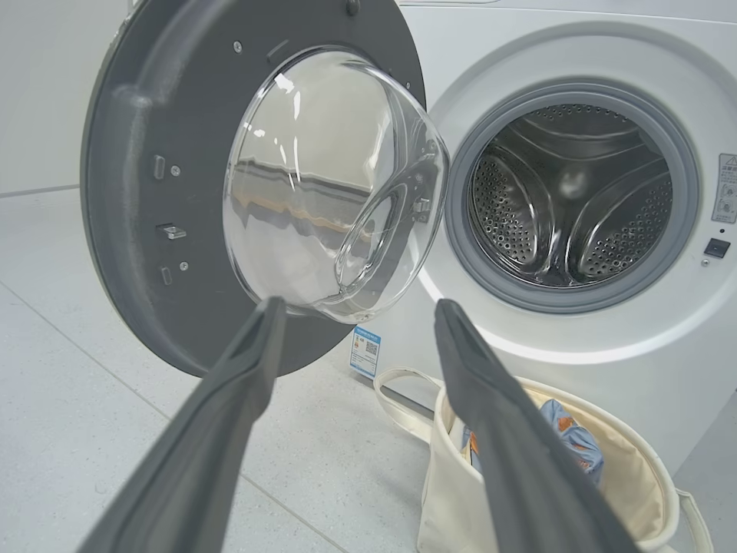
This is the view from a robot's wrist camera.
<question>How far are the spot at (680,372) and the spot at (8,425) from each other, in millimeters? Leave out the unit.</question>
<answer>1098</answer>
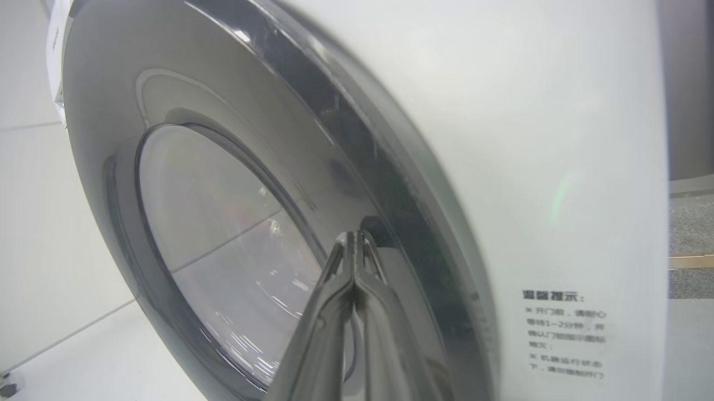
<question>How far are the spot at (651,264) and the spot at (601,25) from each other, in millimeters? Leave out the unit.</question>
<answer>83</answer>
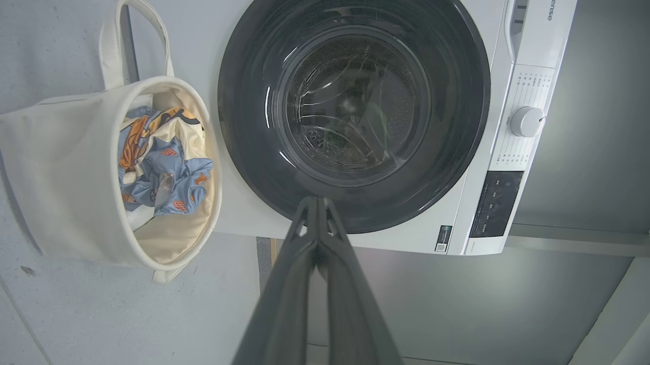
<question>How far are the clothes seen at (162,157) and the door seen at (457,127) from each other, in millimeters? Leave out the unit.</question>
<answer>509</answer>
